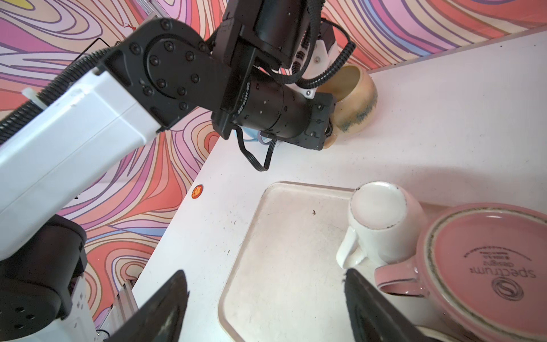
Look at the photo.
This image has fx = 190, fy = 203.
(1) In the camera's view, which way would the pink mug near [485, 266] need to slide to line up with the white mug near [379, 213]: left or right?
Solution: left
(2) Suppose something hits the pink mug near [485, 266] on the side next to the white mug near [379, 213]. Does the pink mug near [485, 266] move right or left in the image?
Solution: right
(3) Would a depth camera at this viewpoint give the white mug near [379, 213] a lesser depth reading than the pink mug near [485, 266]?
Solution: no
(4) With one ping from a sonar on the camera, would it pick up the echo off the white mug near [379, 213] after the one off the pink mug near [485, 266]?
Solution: yes
